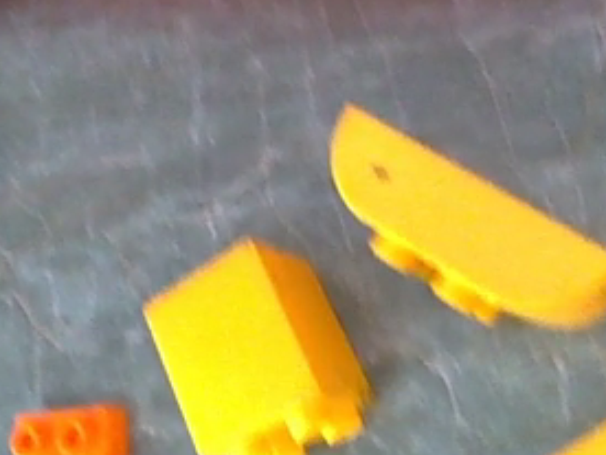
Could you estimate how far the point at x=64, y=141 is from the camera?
10.3 inches
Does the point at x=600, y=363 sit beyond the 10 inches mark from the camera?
no
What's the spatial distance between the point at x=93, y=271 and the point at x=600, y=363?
5.5 inches
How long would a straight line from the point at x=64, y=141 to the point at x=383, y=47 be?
4.1 inches
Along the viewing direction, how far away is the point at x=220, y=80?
9.5 inches
